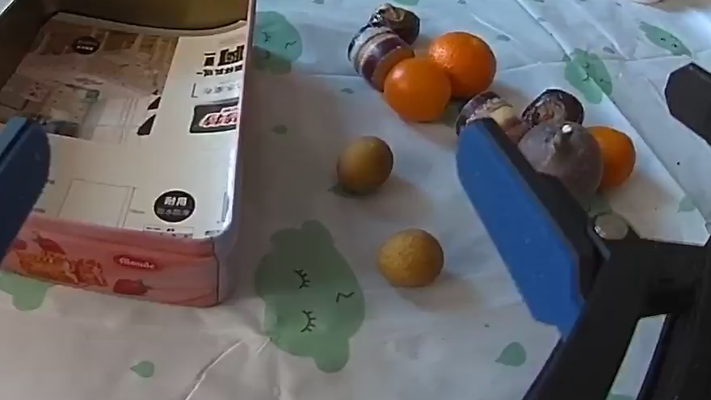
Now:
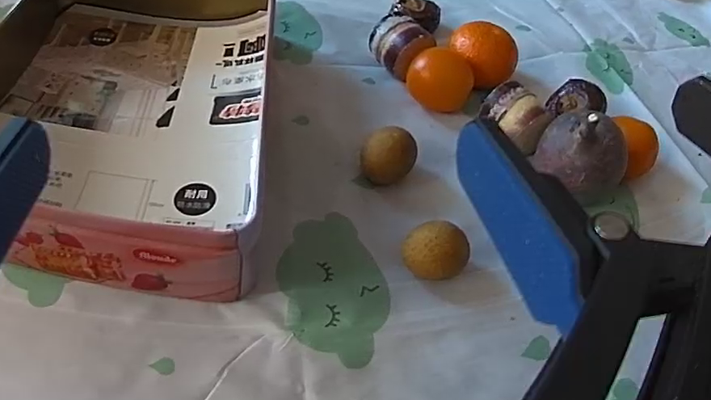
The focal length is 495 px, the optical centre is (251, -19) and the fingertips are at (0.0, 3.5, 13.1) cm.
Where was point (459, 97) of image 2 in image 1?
[436, 107]
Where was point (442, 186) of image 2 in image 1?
[418, 194]
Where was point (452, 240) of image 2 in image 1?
[425, 249]
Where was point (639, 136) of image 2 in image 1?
[616, 147]
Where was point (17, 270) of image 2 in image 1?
[3, 275]
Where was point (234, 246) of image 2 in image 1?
[212, 252]
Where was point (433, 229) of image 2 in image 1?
[407, 238]
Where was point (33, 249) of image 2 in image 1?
[17, 254]
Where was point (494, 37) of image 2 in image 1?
[472, 48]
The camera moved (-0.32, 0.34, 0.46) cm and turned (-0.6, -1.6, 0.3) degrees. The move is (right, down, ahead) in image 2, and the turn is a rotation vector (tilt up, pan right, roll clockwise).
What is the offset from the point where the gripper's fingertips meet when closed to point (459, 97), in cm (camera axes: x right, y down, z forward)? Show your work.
In image 1: (436, 107)
Lens distortion: too large to triangulate
Depth ~ 25.2 cm
Right of the camera ~ 11.5 cm
Down from the camera ~ 6.4 cm
From the fingertips = (right, down, depth) - fingertips = (11.5, 6.4, 25.2) - (0.0, 3.5, 13.1) = (11.5, 2.9, 12.1) cm
Between the fingers? no
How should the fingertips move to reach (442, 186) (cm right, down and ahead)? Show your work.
In image 1: (418, 194)
Lens distortion: too large to triangulate
Depth ~ 21.2 cm
Right of the camera ~ 9.2 cm
Down from the camera ~ 9.9 cm
From the fingertips = (right, down, depth) - fingertips = (9.2, 9.9, 21.2) - (0.0, 3.5, 13.1) = (9.2, 6.4, 8.1) cm
Between the fingers? no
